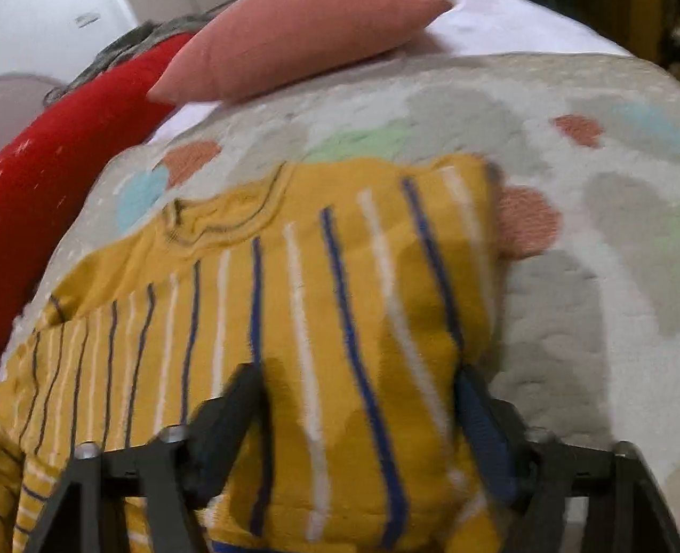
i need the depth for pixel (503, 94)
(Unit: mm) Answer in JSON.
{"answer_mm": 236}
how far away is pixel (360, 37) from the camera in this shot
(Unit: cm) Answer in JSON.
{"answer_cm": 31.3}
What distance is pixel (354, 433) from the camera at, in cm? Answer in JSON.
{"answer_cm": 9.8}
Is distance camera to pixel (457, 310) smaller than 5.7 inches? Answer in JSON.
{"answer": true}
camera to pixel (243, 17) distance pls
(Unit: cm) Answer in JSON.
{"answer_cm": 31.1}
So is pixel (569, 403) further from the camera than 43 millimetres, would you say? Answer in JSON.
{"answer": true}
